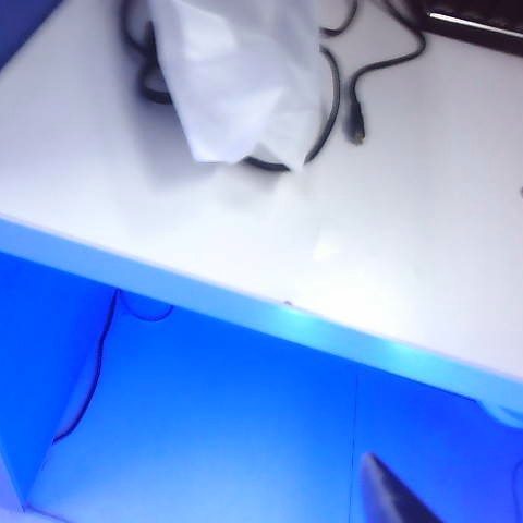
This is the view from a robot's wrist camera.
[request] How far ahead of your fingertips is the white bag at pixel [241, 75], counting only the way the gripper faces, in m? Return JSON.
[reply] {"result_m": 0.188}
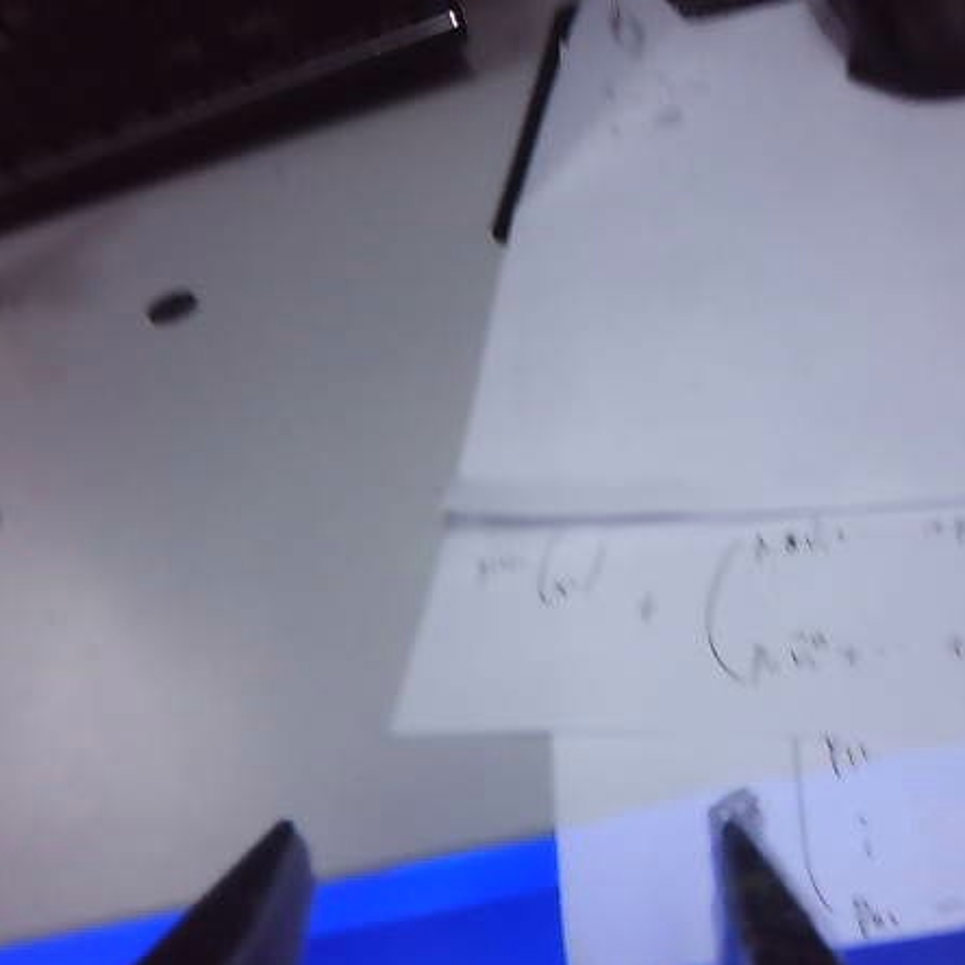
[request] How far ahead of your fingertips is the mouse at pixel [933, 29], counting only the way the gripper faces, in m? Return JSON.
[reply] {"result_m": 0.346}
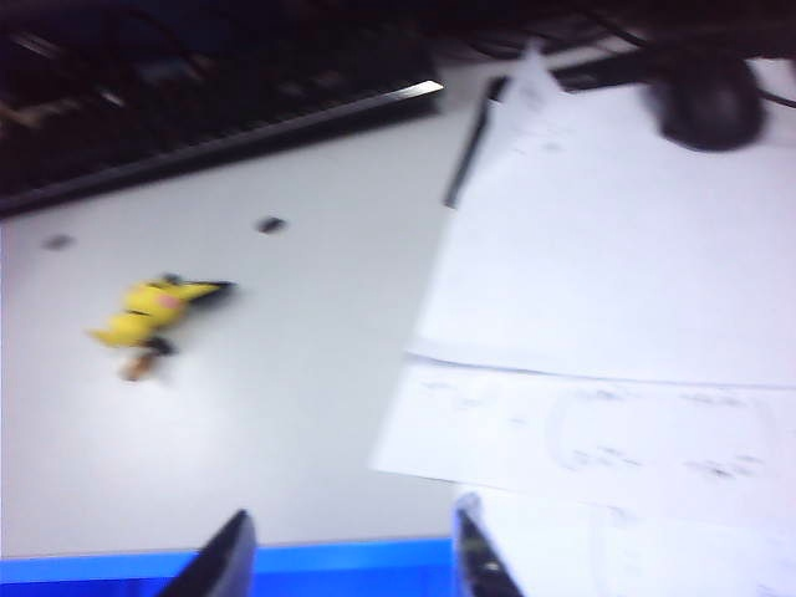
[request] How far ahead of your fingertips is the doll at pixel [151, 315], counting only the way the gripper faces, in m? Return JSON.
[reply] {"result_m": 0.212}
